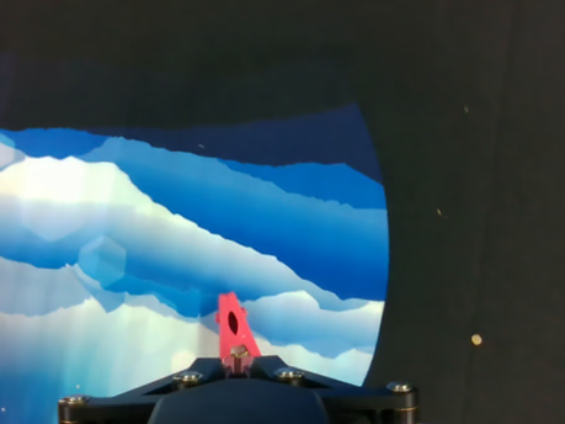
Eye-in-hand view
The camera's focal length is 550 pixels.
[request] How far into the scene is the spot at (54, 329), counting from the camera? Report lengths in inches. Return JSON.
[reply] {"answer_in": 11.0}
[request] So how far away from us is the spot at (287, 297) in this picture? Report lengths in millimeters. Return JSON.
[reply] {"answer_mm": 301}
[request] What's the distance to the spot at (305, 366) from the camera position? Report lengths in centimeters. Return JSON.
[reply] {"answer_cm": 29.9}
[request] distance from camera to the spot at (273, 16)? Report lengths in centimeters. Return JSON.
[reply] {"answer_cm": 32.1}
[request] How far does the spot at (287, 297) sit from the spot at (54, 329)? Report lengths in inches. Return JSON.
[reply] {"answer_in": 4.8}
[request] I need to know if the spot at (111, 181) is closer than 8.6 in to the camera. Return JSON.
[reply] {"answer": false}
